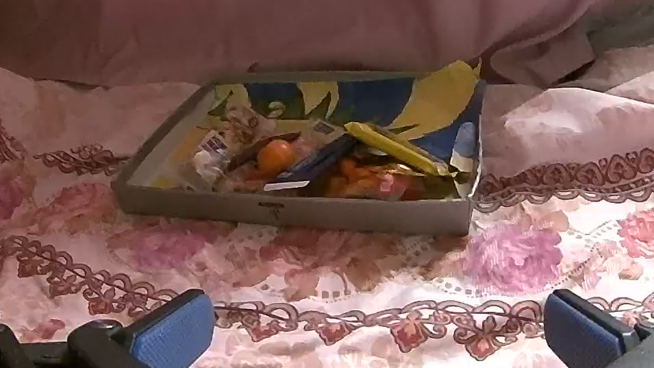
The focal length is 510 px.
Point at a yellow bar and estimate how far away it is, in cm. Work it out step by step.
Location: (392, 147)
Opposite edges: (348, 123), (451, 175)
Apparent size = sqrt((451 - 348)**2 + (175 - 123)**2) = 115 px
Real size ~ 10.6 cm
Depth = focal length * real size / apparent size = 510 * 10.6 / 115 = 47.0 cm
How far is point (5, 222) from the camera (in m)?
0.47
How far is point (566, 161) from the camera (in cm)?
45.6
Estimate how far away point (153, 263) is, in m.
0.40
